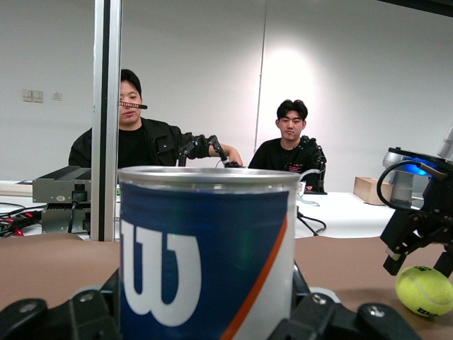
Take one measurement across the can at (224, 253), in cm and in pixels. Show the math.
Actual size: about 6.6 cm
Opposite edges: (121, 253), (293, 253)
Apparent size = 293 - 121 = 172 px
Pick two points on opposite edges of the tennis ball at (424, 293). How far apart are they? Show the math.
Actual size: about 6.5 cm
Opposite edges: (424, 266), (424, 316)
Apparent size = 316 - 266 = 50 px
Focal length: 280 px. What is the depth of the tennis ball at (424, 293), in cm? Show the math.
Depth = focal length * actual size / apparent size = 280 * 6.5 / 50 = 36.4 cm
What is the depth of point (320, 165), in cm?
153.0
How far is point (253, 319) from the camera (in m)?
0.095
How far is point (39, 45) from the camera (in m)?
2.944
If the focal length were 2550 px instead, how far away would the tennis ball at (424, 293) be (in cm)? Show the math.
Depth = focal length * actual size / apparent size = 2550 * 6.5 / 50 = 331.5 cm
